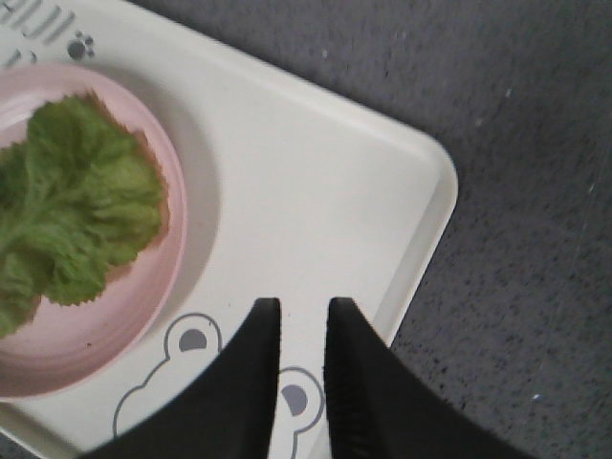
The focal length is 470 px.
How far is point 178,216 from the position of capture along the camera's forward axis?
28.8 centimetres

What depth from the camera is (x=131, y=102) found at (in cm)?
29.6

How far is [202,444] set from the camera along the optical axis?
0.197ft

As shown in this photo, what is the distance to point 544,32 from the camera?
1.010ft

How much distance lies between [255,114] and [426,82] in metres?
0.112

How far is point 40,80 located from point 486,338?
318 millimetres

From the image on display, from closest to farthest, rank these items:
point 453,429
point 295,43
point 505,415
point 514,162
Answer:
point 453,429 < point 505,415 < point 514,162 < point 295,43

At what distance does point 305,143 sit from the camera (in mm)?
304

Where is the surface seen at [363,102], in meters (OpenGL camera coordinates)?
(0.037, 0.071, -0.309)

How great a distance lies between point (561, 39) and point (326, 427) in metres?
0.281

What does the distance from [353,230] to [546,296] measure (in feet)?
0.386

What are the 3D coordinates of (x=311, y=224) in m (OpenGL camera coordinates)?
(0.003, -0.007, -0.296)

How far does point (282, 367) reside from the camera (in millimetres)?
282

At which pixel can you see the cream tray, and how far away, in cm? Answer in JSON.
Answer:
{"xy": [306, 191], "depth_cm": 29.9}

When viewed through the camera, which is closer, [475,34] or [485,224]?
[485,224]

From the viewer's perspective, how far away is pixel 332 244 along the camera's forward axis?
293 mm

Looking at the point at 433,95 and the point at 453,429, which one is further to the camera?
the point at 433,95

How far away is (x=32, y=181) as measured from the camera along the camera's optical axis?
290mm

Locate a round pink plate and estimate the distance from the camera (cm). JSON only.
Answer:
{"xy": [97, 355], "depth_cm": 28.2}
